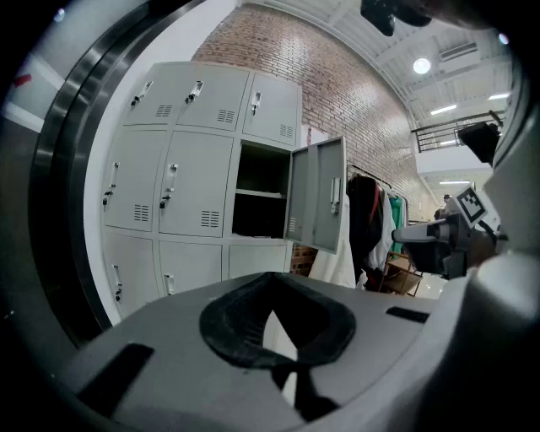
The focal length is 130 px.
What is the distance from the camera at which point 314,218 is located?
18.61 inches

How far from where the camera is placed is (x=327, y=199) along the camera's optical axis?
0.44 m

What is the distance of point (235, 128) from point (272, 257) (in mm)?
599

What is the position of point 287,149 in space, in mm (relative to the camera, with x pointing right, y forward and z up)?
(78, 563, 306)

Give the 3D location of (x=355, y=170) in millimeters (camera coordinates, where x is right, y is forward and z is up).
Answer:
(775, 1006, 396)

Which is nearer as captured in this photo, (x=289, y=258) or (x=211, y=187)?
(x=211, y=187)

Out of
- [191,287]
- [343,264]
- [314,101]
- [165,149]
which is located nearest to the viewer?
[165,149]

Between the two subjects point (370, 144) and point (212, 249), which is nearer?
point (212, 249)

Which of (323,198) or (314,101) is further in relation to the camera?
(314,101)

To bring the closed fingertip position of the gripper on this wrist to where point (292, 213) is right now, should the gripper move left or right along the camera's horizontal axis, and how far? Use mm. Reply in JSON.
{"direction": "right", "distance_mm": 90}

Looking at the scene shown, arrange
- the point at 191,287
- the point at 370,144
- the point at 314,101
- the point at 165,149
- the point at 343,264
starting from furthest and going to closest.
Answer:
1. the point at 370,144
2. the point at 314,101
3. the point at 343,264
4. the point at 191,287
5. the point at 165,149

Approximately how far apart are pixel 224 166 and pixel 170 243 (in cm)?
37.5

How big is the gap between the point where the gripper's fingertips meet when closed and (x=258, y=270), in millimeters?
488

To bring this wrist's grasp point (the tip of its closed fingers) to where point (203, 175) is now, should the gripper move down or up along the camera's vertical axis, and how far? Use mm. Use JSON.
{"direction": "up", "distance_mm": 202}

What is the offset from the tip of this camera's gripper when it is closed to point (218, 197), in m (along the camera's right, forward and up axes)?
(-0.212, 0.367, 0.121)

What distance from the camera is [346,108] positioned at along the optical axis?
49.32 inches

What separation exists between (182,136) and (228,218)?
38.9 centimetres

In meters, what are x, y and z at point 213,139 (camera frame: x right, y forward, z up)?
(-0.232, 0.451, 0.304)

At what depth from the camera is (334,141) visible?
40.7cm

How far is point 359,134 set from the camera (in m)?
1.35

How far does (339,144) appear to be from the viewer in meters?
0.39

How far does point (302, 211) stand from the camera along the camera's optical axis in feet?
1.72

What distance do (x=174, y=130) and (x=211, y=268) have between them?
0.60 metres

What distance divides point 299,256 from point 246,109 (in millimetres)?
1125

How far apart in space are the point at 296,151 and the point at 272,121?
18.8 cm

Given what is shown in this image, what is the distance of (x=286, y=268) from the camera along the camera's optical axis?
598 mm

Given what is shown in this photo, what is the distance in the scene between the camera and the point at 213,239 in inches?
18.85
